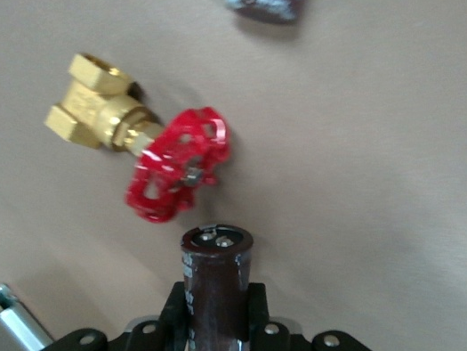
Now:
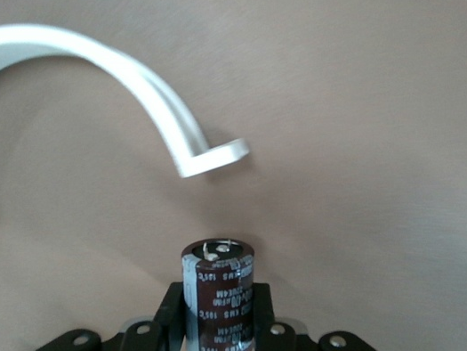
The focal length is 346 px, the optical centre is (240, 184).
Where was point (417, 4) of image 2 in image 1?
out of view
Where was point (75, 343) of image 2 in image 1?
on the gripper
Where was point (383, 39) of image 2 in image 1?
out of view
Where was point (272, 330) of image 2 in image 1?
on the gripper
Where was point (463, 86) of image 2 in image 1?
out of view
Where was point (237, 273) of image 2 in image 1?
moved
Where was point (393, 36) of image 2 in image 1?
out of view
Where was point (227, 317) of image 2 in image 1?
moved
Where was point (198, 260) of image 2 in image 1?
moved
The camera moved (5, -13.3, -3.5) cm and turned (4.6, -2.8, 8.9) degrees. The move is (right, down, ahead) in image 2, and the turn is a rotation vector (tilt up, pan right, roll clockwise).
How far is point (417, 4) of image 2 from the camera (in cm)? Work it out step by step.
In image 1: out of view, so can't triangulate
Depth ≈ 15.0 cm
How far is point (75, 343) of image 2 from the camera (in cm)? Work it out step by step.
In image 1: it moves with the camera, so can't triangulate
Depth ≈ 10.7 cm
